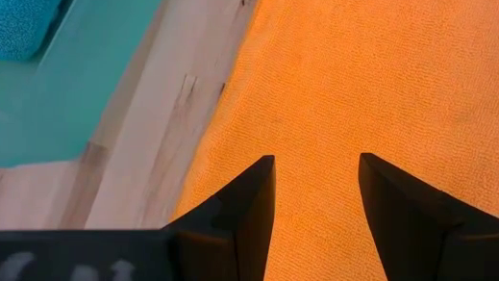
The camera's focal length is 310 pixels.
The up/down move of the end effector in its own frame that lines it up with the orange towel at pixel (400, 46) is 26 mm up.
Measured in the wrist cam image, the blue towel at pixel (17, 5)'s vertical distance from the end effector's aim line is 53 mm up.
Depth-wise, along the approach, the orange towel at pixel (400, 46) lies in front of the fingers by 124 mm.
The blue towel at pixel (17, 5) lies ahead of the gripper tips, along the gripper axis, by 204 mm.
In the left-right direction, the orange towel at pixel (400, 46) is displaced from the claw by 69 mm right.
